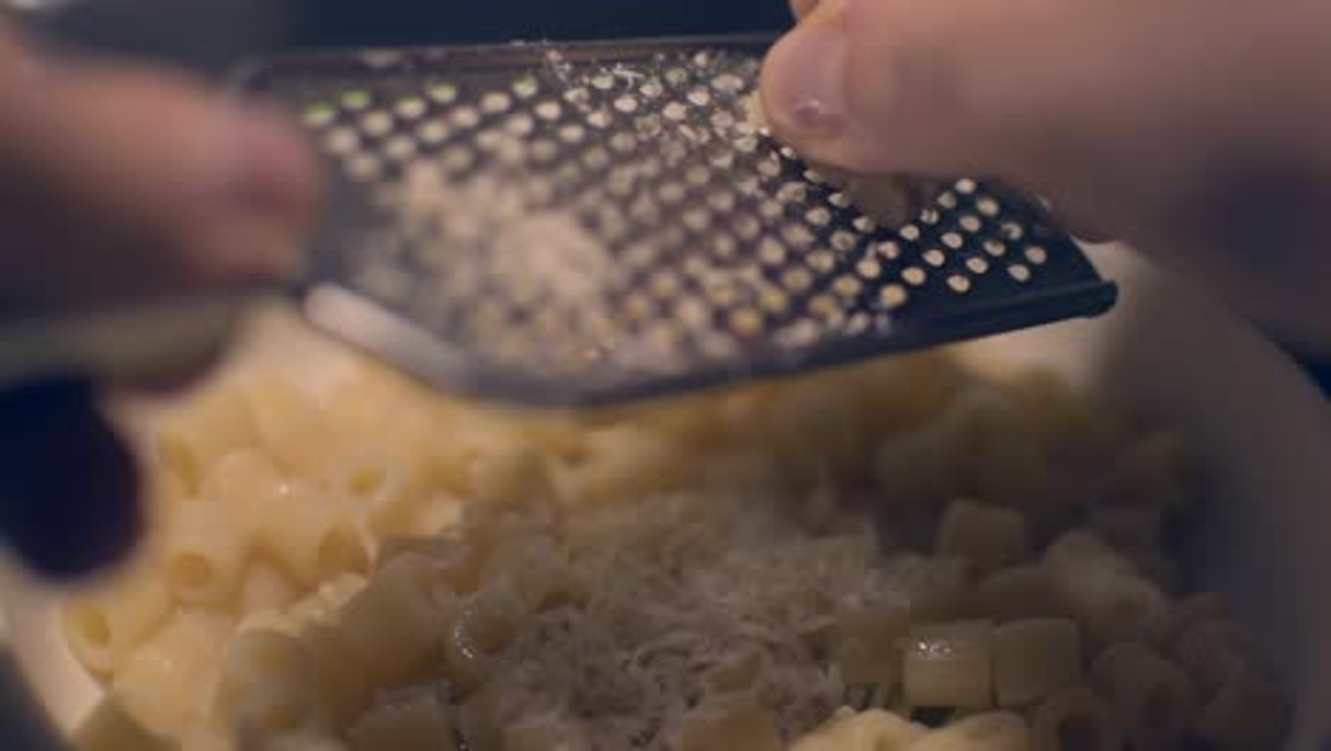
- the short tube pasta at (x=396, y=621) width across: 1.4 cm
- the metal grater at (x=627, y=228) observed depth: 28.1 cm
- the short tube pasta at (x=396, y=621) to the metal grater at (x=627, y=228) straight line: 7.2 cm
